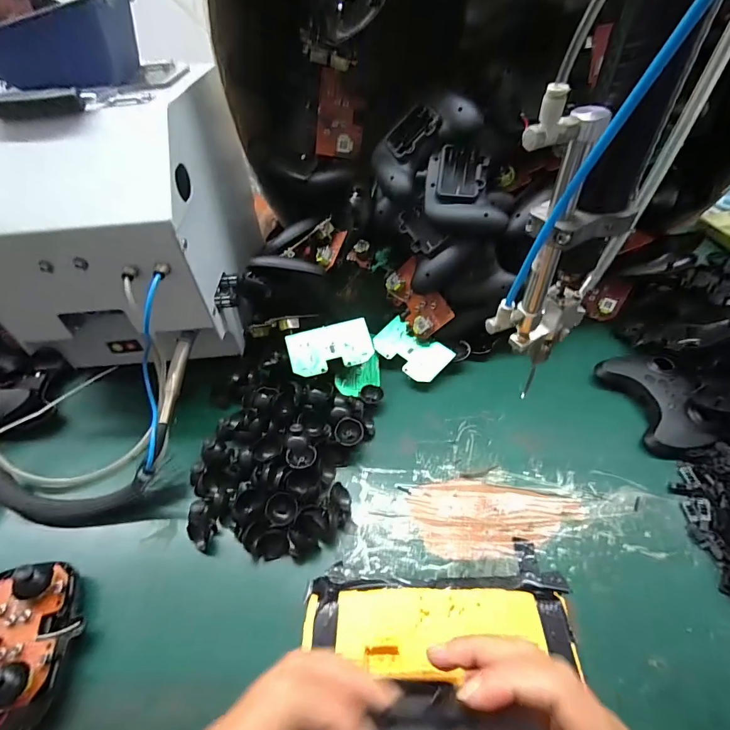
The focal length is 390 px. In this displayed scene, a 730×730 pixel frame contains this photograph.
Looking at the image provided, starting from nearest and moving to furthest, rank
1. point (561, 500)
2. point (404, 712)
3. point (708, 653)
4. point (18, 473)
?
point (404, 712)
point (708, 653)
point (561, 500)
point (18, 473)

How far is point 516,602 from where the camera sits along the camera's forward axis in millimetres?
293

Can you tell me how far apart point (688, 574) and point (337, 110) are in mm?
581

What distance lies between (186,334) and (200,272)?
86 mm

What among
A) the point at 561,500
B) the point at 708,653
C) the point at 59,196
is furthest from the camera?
the point at 59,196

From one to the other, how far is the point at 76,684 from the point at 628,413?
553 millimetres

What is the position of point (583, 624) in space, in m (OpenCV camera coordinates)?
(0.165, 0.196, 0.297)

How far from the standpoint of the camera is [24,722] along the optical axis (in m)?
0.263

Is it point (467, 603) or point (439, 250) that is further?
point (439, 250)

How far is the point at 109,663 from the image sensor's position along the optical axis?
303mm

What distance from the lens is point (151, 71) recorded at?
0.455 meters

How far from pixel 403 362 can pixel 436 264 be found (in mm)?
119

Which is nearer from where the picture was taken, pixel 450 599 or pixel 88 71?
pixel 450 599

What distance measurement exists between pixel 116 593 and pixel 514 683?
321mm

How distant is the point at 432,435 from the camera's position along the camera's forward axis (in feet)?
1.380

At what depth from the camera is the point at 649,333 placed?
482 mm

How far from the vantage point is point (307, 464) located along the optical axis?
0.377m

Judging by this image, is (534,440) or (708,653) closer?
(708,653)

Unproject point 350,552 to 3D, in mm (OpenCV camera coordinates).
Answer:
(-12, 162, 340)

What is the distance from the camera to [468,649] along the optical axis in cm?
20.1

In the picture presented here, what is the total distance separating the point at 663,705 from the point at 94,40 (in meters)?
0.689

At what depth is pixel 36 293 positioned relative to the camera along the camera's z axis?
38.2 centimetres

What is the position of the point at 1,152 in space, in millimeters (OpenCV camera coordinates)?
(-376, -220, 407)
